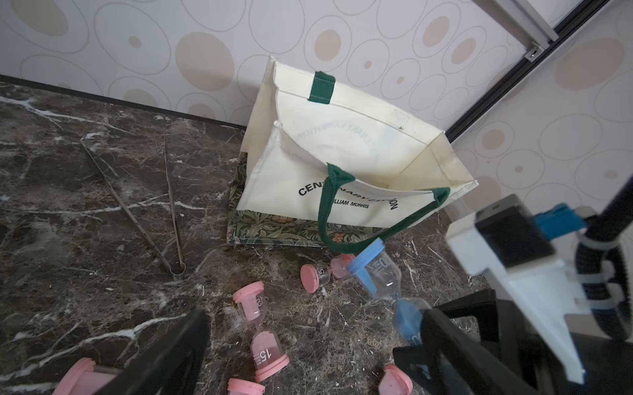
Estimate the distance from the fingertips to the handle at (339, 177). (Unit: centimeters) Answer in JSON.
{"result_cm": 15.5}
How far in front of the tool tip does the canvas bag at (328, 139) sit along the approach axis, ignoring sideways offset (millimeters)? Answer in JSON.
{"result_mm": 335}
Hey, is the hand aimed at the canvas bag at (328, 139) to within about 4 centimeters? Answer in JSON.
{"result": true}
